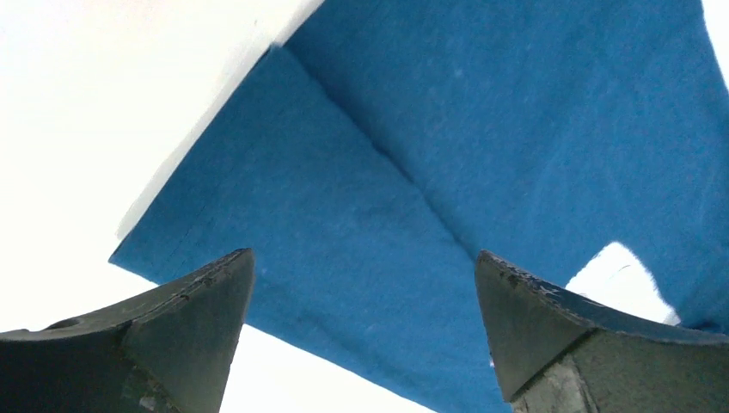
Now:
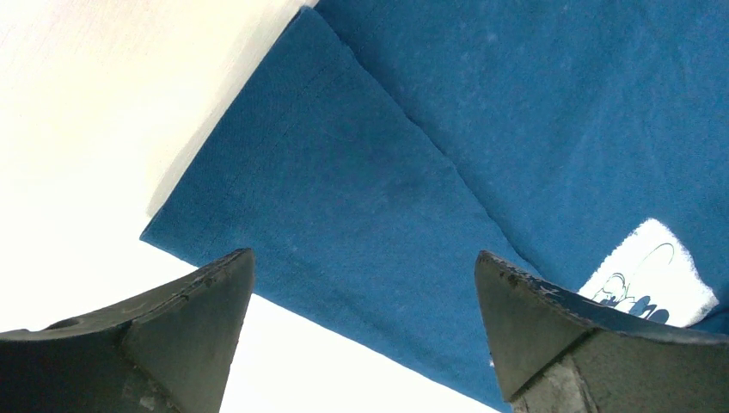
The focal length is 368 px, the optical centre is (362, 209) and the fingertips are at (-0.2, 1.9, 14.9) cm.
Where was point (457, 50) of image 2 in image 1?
[424, 84]
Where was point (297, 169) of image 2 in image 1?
[266, 195]
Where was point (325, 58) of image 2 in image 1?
[294, 93]
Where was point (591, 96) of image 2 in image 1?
[554, 128]
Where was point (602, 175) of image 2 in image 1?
[566, 201]
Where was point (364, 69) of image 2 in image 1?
[333, 102]
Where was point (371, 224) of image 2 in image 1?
[340, 248]
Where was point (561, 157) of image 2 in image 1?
[526, 185]
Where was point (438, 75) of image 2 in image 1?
[405, 107]
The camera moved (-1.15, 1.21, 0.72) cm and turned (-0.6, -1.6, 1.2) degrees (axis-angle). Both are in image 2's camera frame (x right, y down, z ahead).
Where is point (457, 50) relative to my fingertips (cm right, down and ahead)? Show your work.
In image 1: (424, 84)
Lens distortion: small
Without the rotation = (424, 84) rotated by (0.6, 1.6, -1.2) degrees = (432, 78)
Parallax in y = 78 - 50 = 28 px
Pixels from centre = 78 - 209 = -131 px
Depth = (focal length * move down - pixels from centre * move ahead) / parallax = (368 * 1.21 - (-131) * 0.72) / 28 = (445.28 - (-94.32)) / 28 = 539.6 / 28 = 19.3 cm
Right of the camera = (x - centre x) * depth / focal length = (457 - 362) * 19.3 / 368 = 5.0 cm
Down from the camera = (y - centre y) * depth / focal length = (50 - 209) * 19.3 / 368 = -8.3 cm
From the fingertips = (right, down, depth) - fingertips = (5.0, -8.3, 19.3) - (-0.2, 1.9, 14.9) = (5.2, -10.2, 4.4) cm
Between the fingers? no
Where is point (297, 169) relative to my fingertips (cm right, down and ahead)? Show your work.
In image 1: (266, 195)
Lens distortion: small
Without the rotation = (266, 195) rotated by (0.6, 1.6, -1.2) degrees = (277, 193)
Parallax in y = 193 - 169 = 24 px
Pixels from centre = 193 - 209 = -16 px
Depth = (focal length * move down - pixels from centre * move ahead) / parallax = (368 * 1.21 - (-16) * 0.72) / 24 = (445.28 - (-11.52)) / 24 = 456.8 / 24 = 19.0 cm
Right of the camera = (x - centre x) * depth / focal length = (297 - 362) * 19.0 / 368 = -3.4 cm
Down from the camera = (y - centre y) * depth / focal length = (169 - 209) * 19.0 / 368 = -2.1 cm
From the fingertips = (right, down, depth) - fingertips = (-3.4, -2.1, 19.0) - (-0.2, 1.9, 14.9) = (-3.2, -4.0, 4.1) cm
Between the fingers? no
